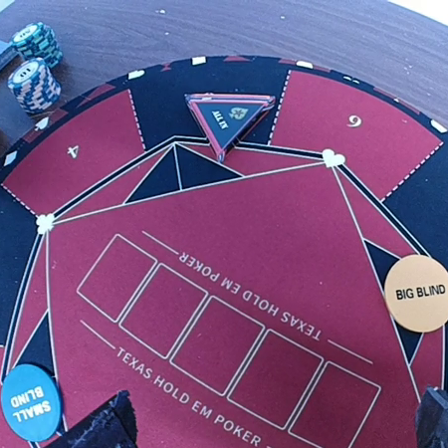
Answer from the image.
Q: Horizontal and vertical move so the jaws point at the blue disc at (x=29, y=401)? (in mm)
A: 149 to the left, then 64 down
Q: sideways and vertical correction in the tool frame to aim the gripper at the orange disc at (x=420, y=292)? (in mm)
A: 86 to the right, then 20 down
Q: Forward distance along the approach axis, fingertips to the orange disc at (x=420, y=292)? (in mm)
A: 98
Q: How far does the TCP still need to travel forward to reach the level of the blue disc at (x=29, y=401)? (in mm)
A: 33
